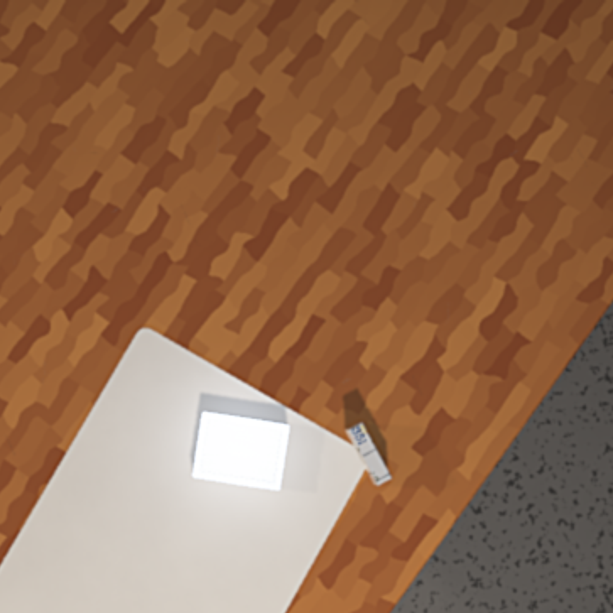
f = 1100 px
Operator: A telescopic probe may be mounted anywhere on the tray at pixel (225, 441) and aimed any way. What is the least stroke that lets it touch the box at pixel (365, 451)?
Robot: 5.1 centimetres
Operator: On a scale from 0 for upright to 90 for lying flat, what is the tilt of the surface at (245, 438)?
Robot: 90 deg
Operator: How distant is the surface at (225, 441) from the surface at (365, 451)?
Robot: 12.2 centimetres
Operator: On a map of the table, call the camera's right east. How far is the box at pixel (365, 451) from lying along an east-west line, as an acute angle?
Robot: 62 deg
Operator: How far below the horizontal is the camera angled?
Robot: 83 deg
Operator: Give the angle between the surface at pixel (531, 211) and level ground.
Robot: 0 deg
